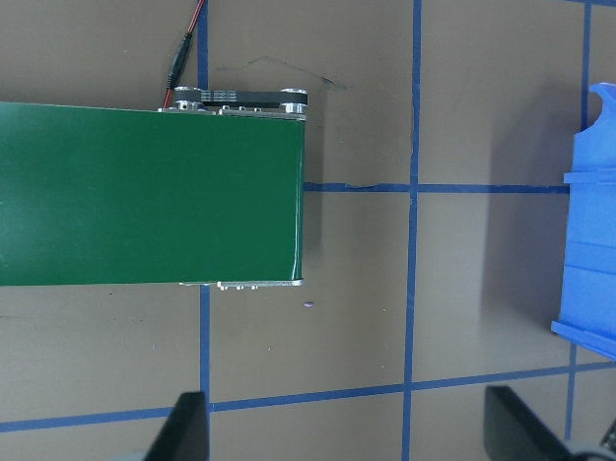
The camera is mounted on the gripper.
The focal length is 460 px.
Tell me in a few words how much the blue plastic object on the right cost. Can't tell from the photo.
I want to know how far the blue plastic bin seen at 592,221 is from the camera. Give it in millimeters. approx. 546 mm
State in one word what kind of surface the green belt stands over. Table
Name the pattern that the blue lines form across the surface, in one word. Grid
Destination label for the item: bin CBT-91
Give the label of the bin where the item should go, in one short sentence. The item should go to bin CBT-91.
